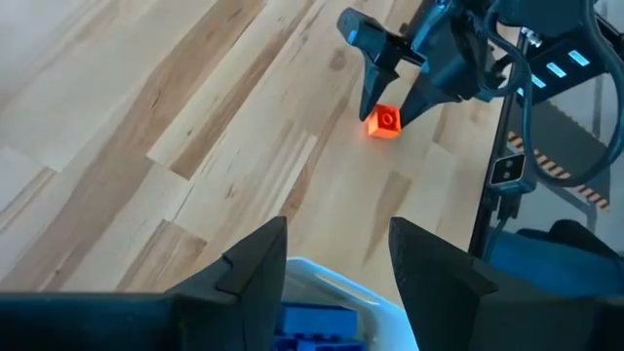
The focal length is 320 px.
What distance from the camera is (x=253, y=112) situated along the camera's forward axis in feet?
1.108

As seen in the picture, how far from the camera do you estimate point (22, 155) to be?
0.855 feet

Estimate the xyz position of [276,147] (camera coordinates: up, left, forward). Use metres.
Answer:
(0.033, 0.040, 0.338)

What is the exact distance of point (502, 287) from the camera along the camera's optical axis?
0.062 m

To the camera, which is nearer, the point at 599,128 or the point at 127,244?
the point at 127,244

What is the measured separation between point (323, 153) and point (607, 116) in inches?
111.75

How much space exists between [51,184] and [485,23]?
1.311 ft

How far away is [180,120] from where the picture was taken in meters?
0.310

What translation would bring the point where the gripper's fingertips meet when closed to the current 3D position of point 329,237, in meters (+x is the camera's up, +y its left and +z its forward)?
(-0.044, -0.006, 0.226)

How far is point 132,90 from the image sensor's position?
0.985 feet

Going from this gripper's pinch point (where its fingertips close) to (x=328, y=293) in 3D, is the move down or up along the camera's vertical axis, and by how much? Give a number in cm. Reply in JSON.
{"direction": "down", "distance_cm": 9.1}

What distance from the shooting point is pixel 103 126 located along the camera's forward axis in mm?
285

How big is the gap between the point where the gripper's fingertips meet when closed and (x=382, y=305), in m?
0.170

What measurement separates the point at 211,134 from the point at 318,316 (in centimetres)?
20.0

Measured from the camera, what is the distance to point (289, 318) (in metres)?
0.256

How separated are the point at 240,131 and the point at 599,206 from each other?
249.2 centimetres

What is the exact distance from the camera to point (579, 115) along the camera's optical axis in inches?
83.17

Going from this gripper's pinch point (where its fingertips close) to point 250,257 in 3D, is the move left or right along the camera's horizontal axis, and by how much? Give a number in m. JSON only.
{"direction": "left", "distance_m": 0.025}

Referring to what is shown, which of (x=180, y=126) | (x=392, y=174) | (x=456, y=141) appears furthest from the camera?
(x=456, y=141)

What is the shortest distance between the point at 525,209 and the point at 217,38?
1.892 m

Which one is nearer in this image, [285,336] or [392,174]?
[285,336]

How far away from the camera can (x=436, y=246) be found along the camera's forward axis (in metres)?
0.081

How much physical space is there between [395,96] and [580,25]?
21.6cm

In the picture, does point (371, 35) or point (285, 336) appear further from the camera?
point (371, 35)

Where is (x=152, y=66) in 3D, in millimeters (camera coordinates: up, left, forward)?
(111, 161, 312)

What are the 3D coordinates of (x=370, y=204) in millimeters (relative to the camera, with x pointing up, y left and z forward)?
(-30, -65, 361)

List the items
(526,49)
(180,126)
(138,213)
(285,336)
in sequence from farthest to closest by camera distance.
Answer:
(526,49) > (180,126) > (138,213) > (285,336)
